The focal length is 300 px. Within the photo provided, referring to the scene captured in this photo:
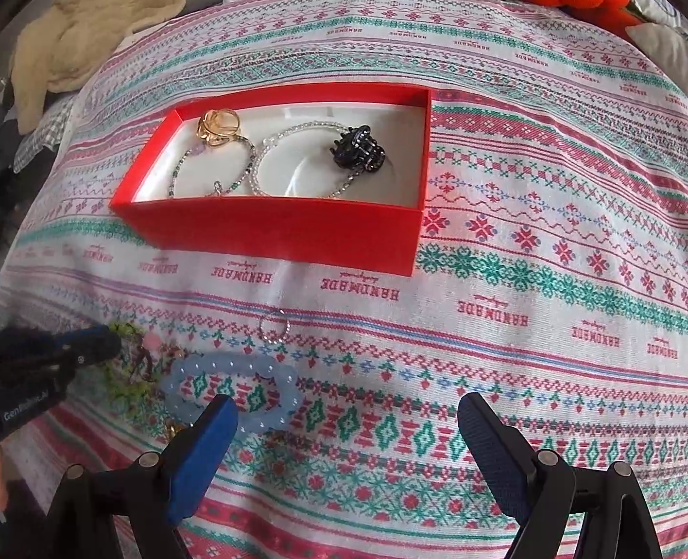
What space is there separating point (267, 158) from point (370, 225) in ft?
0.262

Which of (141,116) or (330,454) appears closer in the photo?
(330,454)

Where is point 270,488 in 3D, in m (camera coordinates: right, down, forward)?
(-0.037, 0.101, 0.117)

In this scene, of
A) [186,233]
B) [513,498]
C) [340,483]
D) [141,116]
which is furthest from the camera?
[141,116]

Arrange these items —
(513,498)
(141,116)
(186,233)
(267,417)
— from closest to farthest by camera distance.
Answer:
(513,498)
(267,417)
(186,233)
(141,116)

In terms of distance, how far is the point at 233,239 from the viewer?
0.509ft

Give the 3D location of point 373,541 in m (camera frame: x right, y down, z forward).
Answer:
(0.013, 0.117, 0.096)

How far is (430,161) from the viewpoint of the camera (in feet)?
0.606

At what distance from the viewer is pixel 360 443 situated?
121 mm

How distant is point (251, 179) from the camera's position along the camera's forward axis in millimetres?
150

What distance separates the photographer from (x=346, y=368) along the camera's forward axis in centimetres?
13.9

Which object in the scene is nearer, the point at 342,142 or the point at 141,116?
the point at 342,142

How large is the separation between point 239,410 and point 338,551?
0.088 meters

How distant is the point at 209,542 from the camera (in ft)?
0.332

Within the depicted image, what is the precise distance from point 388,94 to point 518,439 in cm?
17.4

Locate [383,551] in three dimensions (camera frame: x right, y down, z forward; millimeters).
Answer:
(18, 122, 93)

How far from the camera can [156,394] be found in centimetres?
14.5

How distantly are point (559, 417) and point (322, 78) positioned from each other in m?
0.299

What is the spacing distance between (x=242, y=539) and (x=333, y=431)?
83mm

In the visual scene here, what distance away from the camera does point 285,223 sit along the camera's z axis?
0.131 m

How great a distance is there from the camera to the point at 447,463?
11.3cm

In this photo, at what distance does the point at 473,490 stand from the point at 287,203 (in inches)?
6.01
